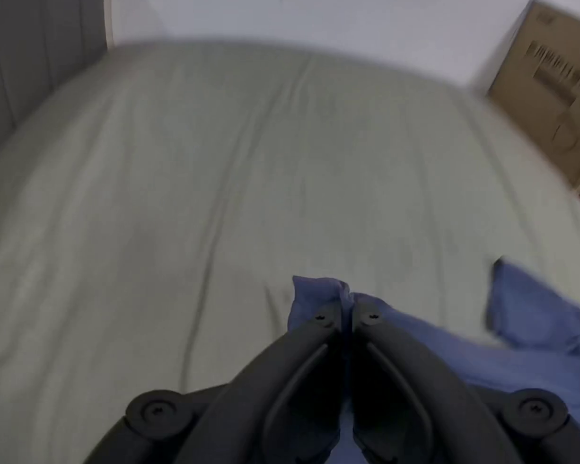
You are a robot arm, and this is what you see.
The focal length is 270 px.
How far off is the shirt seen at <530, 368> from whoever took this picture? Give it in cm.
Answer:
Roughly 20.4 cm from the viewpoint.
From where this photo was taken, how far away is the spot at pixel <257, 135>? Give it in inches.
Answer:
Approximately 15.7 in.
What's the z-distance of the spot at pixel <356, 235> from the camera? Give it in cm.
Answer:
I'd say 30.9 cm.
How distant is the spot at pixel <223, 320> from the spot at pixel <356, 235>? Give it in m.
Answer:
About 0.174 m.
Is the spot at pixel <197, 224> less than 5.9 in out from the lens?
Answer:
no
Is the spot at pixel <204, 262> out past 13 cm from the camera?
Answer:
yes
